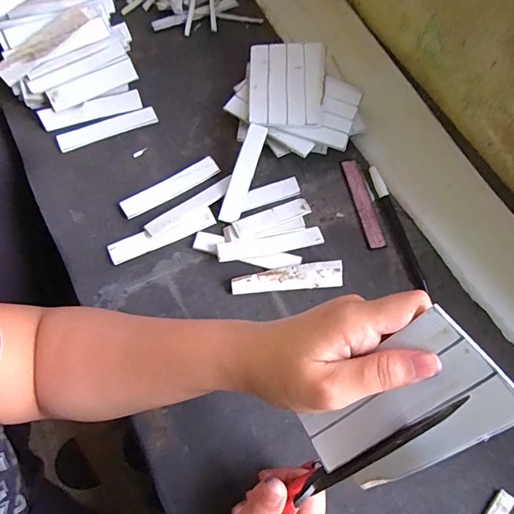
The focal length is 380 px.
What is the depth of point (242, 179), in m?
0.398
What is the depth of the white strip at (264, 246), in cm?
38.2
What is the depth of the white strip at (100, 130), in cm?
42.8
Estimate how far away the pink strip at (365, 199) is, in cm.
41.1
